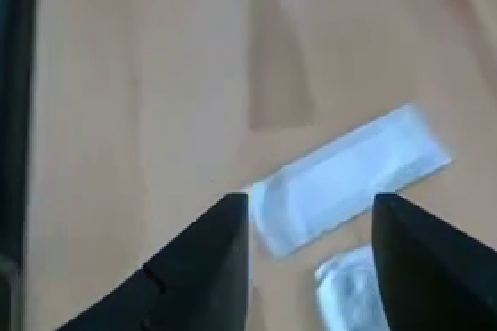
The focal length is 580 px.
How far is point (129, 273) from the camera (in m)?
0.231
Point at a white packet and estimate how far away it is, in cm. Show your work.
Location: (317, 193)
Edge pixels: (326, 144), (364, 211)
Apparent size = sqrt((364 - 326)^2 + (211 - 144)^2) = 77 px
Physical size: about 3.4 cm
Distance = focal length * physical size / apparent size = 580 * 3.4 / 77 = 25.6 cm
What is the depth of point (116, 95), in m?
0.275
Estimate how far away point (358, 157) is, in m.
0.254
